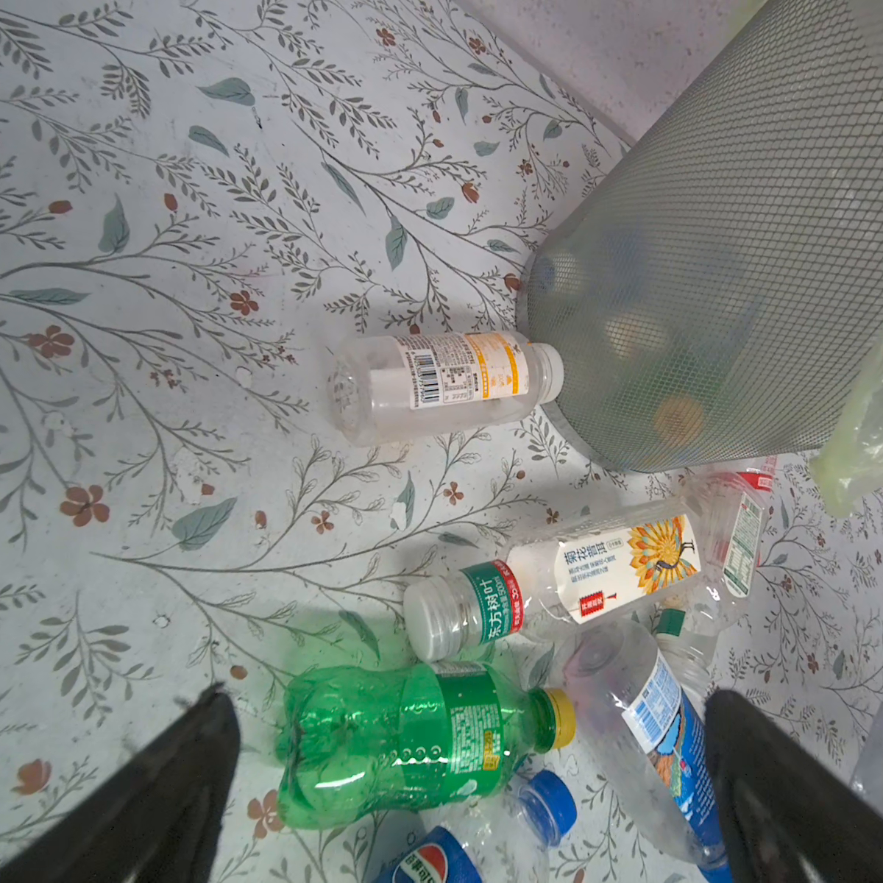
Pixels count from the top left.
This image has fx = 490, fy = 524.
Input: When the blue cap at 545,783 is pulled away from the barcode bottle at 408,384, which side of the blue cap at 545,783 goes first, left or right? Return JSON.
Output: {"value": "right"}
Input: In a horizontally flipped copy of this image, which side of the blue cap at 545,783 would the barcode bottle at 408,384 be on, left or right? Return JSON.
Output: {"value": "right"}
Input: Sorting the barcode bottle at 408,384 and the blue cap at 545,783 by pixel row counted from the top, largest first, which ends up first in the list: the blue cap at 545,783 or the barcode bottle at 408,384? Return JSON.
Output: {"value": "the blue cap"}
